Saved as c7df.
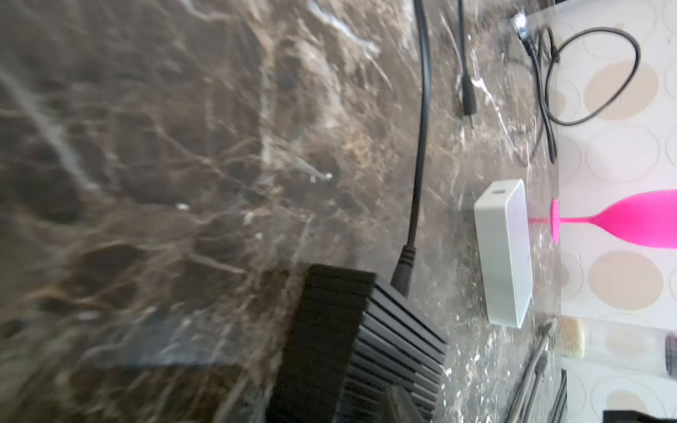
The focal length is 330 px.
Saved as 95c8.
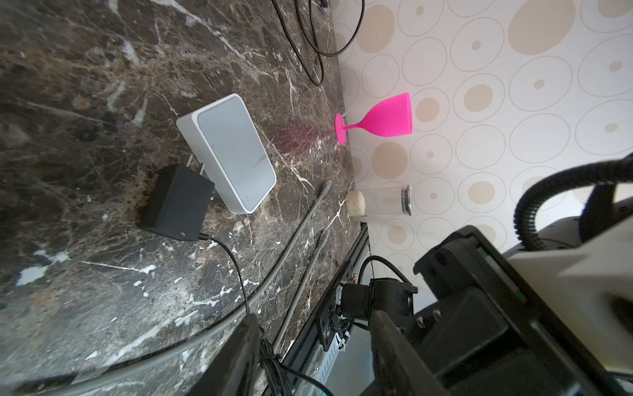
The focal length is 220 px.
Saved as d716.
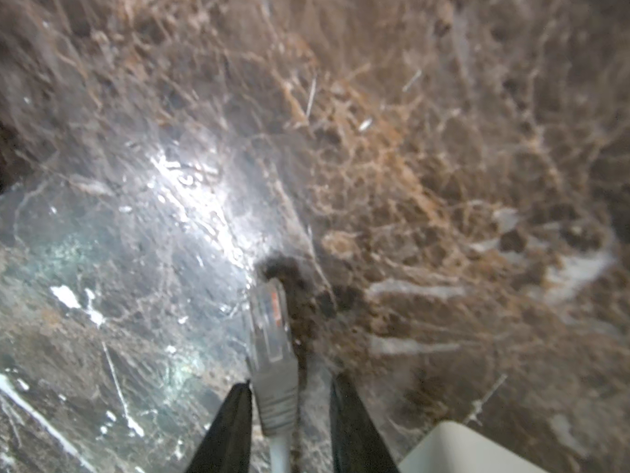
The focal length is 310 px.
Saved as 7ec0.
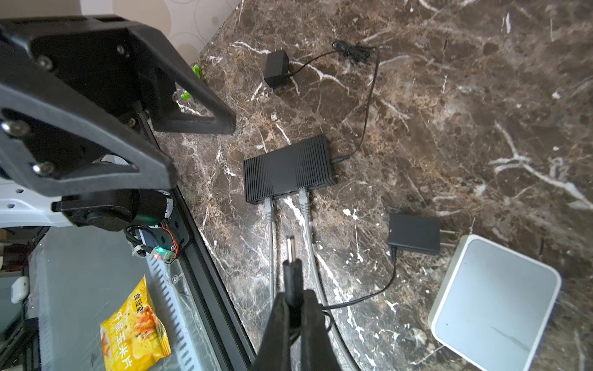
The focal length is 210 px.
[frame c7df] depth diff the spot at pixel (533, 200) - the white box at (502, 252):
0.20 metres
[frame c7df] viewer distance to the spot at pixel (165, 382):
0.08 metres
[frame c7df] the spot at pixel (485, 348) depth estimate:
0.27 metres
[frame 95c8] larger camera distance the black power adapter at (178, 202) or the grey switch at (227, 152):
the grey switch
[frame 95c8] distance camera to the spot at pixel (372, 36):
0.61 metres
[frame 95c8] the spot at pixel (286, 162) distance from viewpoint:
0.34 metres
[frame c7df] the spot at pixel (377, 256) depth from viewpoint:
0.15 metres
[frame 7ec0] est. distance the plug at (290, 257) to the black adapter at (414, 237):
0.19 metres
